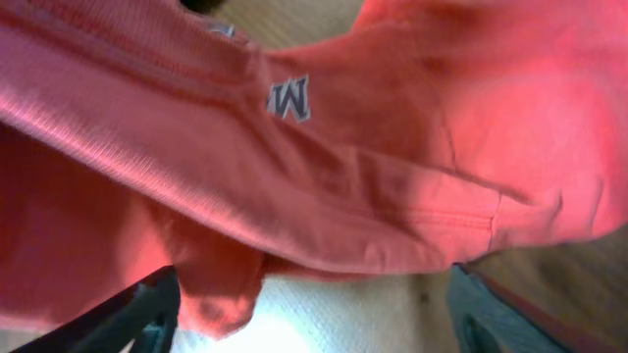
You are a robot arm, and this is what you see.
The picture puts pixel (544, 276) at a depth of 17.5 centimeters.
From where the picture was taken, pixel (330, 176) is about 16.1 centimeters away.
Comparing pixel (492, 204) and pixel (521, 106), the smaller distance from the camera belongs to pixel (492, 204).
As the crow flies, pixel (521, 106) to pixel (544, 276) is 9.7 centimeters.
From the viewpoint of this photo, pixel (428, 249) is 15.5 centimeters away.
